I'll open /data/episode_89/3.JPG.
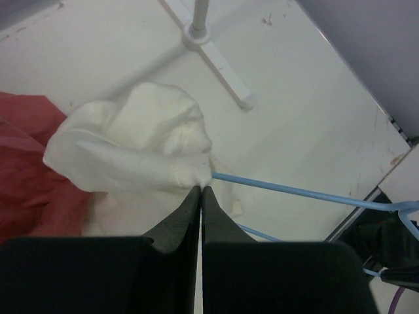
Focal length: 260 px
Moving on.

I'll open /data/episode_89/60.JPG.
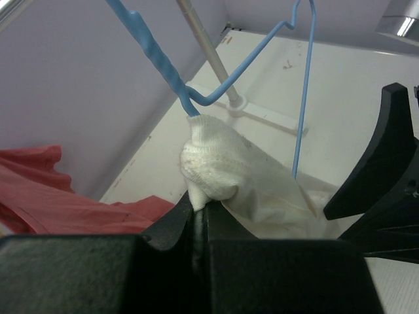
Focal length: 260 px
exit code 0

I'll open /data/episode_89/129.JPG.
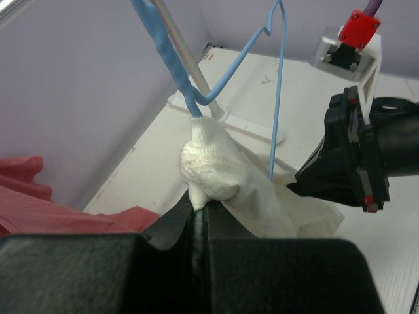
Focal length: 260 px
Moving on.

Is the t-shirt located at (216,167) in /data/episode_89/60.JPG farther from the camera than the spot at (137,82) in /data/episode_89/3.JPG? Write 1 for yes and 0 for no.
0
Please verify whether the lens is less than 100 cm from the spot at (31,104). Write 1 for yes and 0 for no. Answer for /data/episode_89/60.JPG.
1
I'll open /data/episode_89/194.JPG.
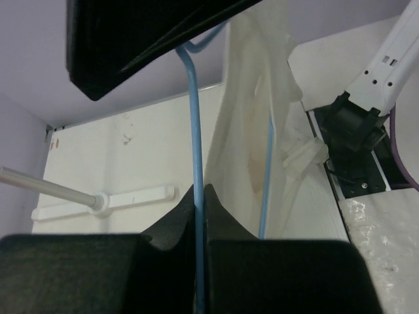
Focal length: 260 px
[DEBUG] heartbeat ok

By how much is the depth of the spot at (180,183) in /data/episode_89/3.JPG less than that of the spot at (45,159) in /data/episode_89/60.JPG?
39.5 cm.
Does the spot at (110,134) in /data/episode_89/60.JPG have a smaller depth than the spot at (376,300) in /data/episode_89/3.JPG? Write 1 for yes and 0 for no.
0
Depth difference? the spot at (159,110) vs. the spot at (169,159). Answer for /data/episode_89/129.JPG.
11.5 cm.
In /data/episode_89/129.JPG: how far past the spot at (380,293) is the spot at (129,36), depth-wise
25.3 cm.
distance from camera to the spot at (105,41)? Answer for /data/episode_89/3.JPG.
49.7 cm.
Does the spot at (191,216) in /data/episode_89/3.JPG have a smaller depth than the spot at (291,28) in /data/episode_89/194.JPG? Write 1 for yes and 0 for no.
1
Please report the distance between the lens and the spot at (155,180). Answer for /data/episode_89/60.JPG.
65.9 cm.
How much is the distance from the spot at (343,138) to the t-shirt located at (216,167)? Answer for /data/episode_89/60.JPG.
51.1 cm.
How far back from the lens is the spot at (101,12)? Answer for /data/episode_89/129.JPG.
58.3 cm.
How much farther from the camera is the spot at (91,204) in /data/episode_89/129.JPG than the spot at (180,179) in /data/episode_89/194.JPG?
10.8 cm.
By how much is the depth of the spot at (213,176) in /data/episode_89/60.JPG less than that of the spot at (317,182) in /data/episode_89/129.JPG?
15.5 cm.
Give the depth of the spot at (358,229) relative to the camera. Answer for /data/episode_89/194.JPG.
43.6 cm.
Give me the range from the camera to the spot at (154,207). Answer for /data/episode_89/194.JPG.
56.5 cm.
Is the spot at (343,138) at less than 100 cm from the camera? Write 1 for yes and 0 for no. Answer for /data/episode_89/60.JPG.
1
